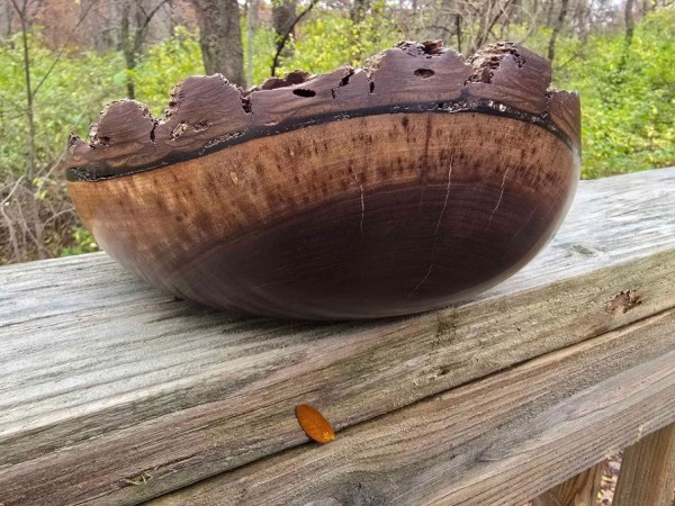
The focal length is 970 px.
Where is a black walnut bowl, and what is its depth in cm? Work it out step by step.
Location: (336, 181)
Endpoints: (80, 208), (575, 159)
Span in the image = √((575 - 80)² + (208 - 159)²) = 497 px
True span ≈ 24.5 cm
Distance = focal length · true span / span in the image = 970 · 24.5 / 497 = 47.8 cm
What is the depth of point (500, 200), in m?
0.497
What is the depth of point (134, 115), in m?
0.470
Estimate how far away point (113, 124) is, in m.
0.474
